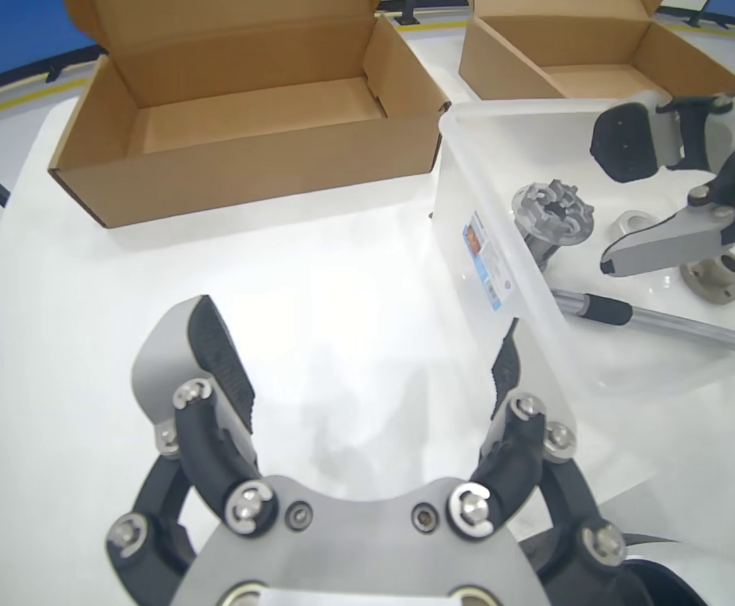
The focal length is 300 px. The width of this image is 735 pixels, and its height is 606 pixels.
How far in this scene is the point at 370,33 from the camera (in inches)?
13.64

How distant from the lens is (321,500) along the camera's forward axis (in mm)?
61

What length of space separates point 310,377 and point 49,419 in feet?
0.597

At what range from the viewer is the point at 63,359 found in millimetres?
198

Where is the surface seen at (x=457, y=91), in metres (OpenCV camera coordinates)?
(0.114, -0.271, 0.387)

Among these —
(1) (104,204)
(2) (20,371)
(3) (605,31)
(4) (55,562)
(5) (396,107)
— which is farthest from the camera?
(3) (605,31)

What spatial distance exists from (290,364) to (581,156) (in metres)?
0.300

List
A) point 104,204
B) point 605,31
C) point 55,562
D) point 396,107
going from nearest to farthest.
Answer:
1. point 55,562
2. point 104,204
3. point 396,107
4. point 605,31

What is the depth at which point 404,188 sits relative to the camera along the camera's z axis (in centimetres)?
29.8

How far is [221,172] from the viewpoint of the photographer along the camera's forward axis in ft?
0.794

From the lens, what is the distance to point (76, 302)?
0.718 ft

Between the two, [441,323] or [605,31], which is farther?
[605,31]

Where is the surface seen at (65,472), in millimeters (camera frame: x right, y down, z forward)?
(-191, 108, 165)

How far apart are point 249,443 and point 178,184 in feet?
0.783

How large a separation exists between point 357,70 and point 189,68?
20.1 cm

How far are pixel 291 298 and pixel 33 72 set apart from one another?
8.608 ft

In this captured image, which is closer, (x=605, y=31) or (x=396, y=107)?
(x=396, y=107)

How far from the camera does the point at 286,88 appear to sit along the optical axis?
36.6 centimetres

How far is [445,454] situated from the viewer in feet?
0.619

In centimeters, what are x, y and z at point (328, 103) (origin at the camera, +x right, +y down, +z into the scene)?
(-4.6, -23.9, 35.5)

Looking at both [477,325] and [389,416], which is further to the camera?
[477,325]

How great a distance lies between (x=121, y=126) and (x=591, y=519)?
1.467 ft

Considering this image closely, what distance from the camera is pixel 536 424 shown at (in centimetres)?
8.1
